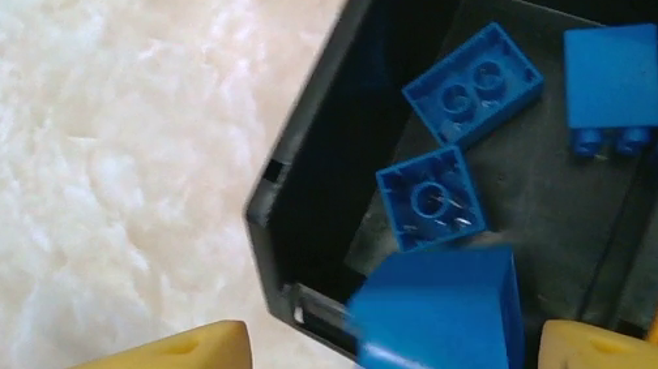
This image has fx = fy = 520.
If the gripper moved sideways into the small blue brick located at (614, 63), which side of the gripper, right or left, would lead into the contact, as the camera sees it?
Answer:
right
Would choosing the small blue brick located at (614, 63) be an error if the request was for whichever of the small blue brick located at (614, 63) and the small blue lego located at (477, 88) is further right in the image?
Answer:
no
